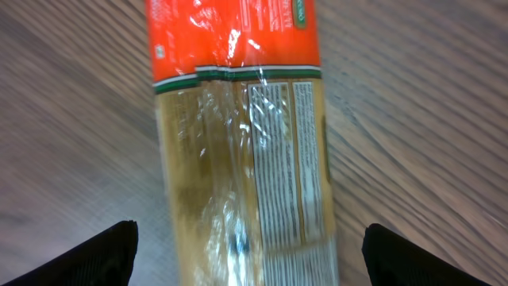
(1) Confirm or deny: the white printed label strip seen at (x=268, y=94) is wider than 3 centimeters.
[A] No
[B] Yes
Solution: A
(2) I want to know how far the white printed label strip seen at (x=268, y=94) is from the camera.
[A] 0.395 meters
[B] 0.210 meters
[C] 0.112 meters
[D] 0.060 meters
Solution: C
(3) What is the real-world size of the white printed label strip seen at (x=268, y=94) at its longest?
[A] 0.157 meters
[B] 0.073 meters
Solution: B
